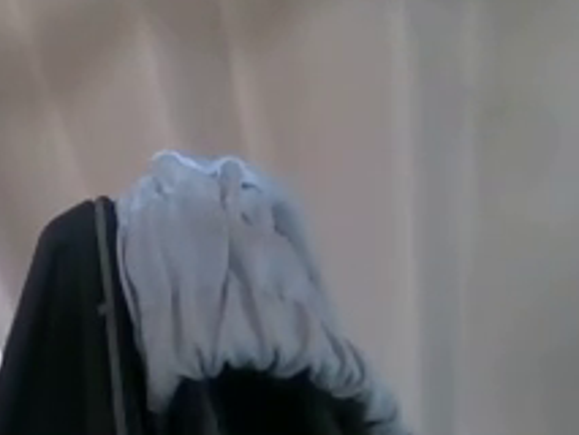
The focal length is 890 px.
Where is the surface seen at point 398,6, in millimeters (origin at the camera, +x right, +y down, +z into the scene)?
(71, -153, 702)

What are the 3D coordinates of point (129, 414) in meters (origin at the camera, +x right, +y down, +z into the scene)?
(-0.017, 0.021, 0.094)

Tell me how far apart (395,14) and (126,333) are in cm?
63.3

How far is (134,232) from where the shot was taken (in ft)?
0.39

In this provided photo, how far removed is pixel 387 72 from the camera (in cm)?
73.8

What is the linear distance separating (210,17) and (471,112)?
0.26 m

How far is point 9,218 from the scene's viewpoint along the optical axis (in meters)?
0.69

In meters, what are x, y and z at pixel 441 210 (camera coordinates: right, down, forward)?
(0.125, -0.006, 0.858)

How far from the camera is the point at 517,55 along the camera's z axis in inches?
32.07

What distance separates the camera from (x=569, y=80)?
842 mm

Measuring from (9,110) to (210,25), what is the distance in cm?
16.1

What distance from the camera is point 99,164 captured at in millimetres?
710

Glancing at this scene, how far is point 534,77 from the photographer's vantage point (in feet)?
2.73

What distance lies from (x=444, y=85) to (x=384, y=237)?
13.7 cm

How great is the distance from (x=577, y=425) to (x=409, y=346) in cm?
32.0

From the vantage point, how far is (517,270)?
0.96 meters

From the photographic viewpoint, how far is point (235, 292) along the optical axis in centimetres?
10.6
